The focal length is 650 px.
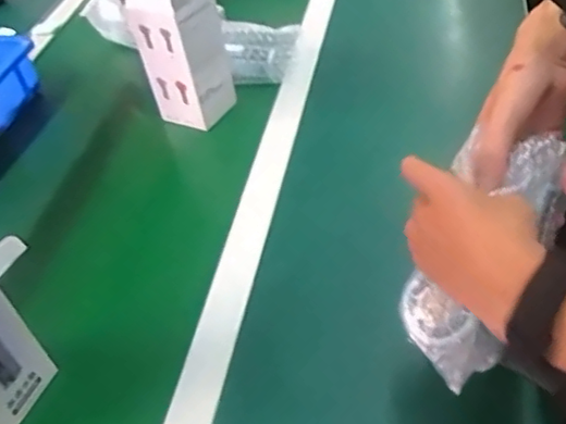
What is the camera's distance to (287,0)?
110.5 centimetres

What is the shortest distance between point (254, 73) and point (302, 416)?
0.50 meters

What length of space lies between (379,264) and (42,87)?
0.55m

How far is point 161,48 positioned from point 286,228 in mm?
263

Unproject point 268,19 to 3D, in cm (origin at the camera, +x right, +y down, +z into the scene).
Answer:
(-2.2, -32.8, 110.2)

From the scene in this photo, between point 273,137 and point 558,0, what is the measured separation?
406 mm

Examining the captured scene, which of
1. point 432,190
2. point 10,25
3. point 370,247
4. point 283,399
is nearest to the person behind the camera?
point 432,190

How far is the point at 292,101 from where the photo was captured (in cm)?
84.9

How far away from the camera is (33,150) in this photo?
0.84m

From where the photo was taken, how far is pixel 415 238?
16.23 inches

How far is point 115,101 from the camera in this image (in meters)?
0.91

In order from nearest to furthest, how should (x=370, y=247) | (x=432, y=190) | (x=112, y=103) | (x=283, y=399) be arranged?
1. (x=432, y=190)
2. (x=283, y=399)
3. (x=370, y=247)
4. (x=112, y=103)

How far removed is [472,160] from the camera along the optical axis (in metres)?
0.46

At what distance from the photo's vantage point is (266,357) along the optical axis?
0.58m

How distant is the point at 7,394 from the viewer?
0.55 metres

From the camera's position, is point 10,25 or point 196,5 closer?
point 196,5

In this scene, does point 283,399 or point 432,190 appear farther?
point 283,399

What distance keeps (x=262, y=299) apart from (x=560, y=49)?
343 millimetres

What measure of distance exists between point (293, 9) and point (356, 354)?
69.9 cm

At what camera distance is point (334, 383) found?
0.57 m

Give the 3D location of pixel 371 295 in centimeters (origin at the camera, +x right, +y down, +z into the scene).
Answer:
(9.4, 8.7, 67.1)

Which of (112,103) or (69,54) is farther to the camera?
(69,54)

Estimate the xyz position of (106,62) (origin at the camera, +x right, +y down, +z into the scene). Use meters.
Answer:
(-0.257, -0.221, 0.982)
